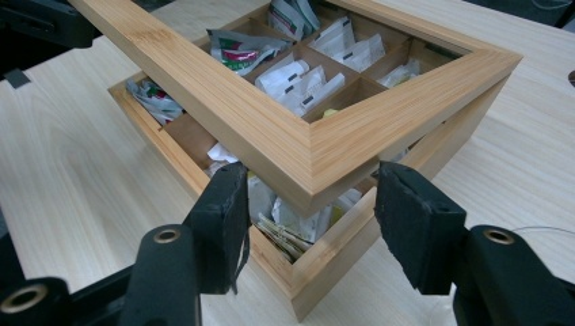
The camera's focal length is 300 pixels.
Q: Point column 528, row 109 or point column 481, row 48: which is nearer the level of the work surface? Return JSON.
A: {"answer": "point column 528, row 109"}
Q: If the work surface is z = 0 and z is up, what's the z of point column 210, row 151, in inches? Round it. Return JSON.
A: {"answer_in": 1}
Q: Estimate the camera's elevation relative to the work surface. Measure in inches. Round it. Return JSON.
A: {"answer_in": 9}
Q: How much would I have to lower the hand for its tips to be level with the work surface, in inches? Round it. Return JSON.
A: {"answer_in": 5}
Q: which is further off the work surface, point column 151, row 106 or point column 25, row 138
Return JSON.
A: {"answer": "point column 151, row 106"}
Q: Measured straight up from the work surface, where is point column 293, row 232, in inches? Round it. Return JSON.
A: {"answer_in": 3}
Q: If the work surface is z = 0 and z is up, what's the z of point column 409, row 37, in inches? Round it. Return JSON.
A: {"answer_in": 3}
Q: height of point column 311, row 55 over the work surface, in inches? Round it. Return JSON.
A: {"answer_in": 3}
